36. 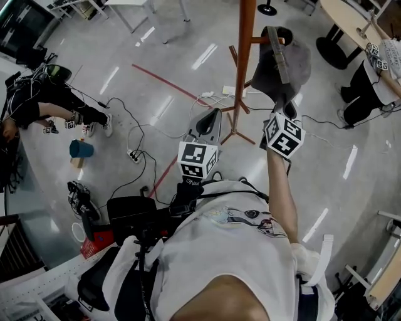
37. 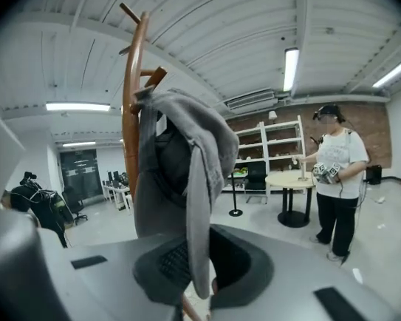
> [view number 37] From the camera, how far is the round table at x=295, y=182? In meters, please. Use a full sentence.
The z-distance from the camera to the round table at x=295, y=182 is 1.18 metres.
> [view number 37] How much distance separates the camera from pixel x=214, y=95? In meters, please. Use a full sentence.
Pixel x=214, y=95 is at a depth of 2.45 metres.
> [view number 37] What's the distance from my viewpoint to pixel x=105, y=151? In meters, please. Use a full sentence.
From the look of it, pixel x=105, y=151 is 3.82 metres from the camera.
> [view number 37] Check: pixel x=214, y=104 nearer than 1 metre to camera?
Nope.
